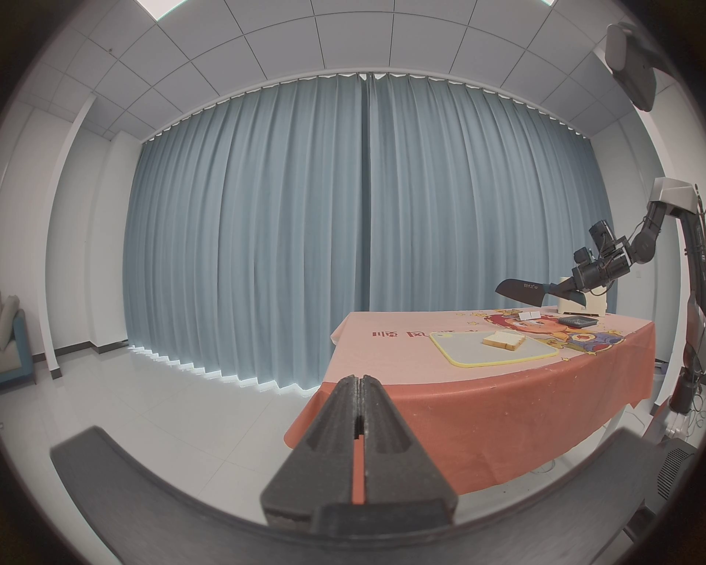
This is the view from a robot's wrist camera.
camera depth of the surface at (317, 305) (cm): 133.3
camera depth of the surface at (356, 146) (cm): 125.9
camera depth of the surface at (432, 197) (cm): 125.9
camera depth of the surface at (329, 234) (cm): 127.0
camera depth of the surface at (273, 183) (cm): 131.7
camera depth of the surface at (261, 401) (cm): 118.7
